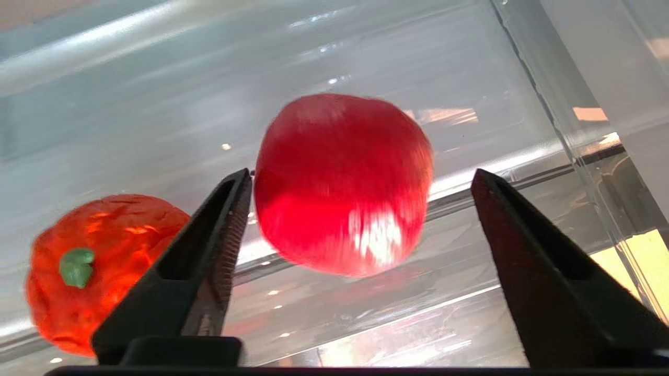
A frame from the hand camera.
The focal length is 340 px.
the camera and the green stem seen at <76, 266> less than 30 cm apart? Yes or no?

yes

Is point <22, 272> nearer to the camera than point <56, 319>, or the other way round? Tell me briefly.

Point <56, 319> is closest.

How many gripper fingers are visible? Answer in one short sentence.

There are two gripper fingers visible.

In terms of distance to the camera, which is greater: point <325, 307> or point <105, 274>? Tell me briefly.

Point <325, 307> is farther.

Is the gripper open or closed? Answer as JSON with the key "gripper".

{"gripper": "open"}

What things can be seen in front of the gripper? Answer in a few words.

A shiny red round object, an orange-red lump with a green piece on it, and a clear surface

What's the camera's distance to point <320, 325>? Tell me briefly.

It's about 24.1 cm away.

